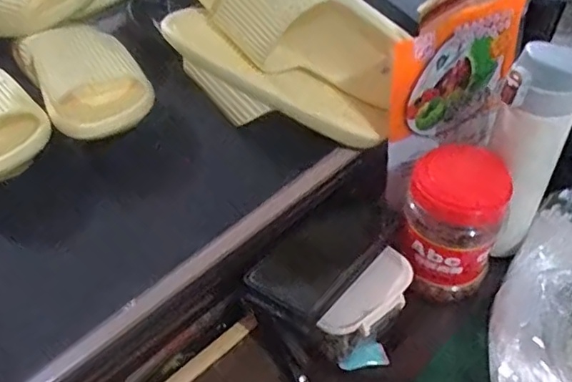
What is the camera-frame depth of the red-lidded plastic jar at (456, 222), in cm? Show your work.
Edges: (473, 145), (432, 300)
True size parallel to the image plane ≈ 15.3 cm
Apparent size = √((473 − 432)² + (300 − 145)²) = 160 px
Focal length ≈ 560 px
Depth = focal length × true size / apparent size = 560 × 15.3 / 160 = 53.5 cm
